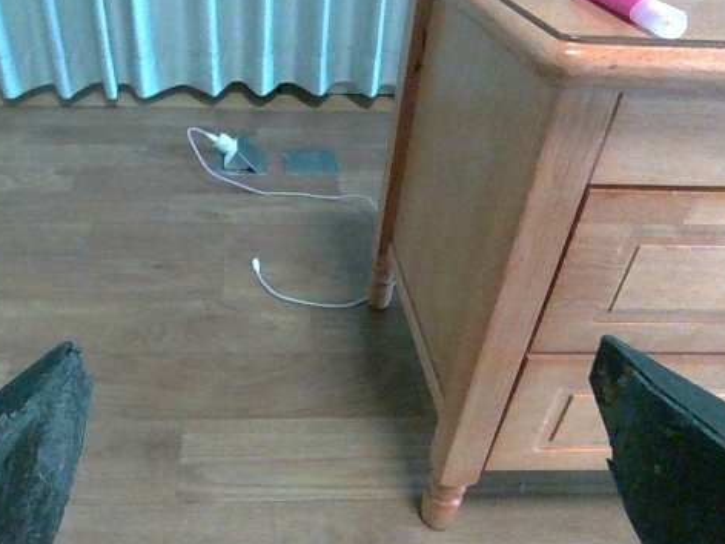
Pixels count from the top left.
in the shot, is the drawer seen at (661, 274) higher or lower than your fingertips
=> higher
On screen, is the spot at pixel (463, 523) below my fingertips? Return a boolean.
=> true
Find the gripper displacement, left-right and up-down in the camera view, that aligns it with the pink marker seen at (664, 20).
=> 8.5 inches right, 0.3 inches up
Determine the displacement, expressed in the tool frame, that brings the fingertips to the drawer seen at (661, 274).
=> 11.0 inches right, 6.8 inches down, 11.8 inches forward
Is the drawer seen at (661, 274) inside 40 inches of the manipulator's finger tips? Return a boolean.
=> true
